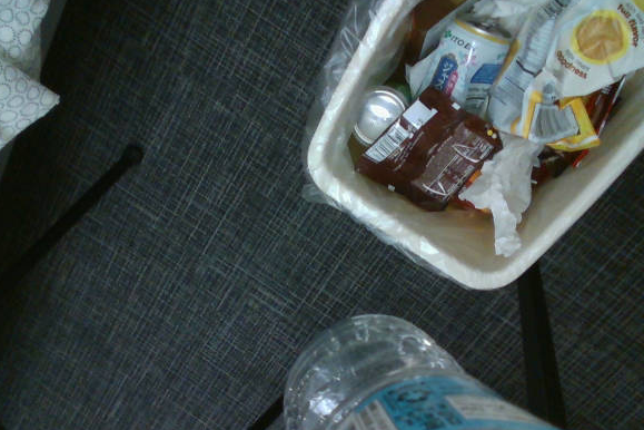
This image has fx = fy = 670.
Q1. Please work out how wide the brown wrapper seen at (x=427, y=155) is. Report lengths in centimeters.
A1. 9.1 centimeters

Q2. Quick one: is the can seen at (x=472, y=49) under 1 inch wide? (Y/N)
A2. N

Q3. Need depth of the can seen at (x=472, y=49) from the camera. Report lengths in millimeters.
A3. 560 millimeters

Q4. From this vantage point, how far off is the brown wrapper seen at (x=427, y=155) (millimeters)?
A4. 590 millimeters

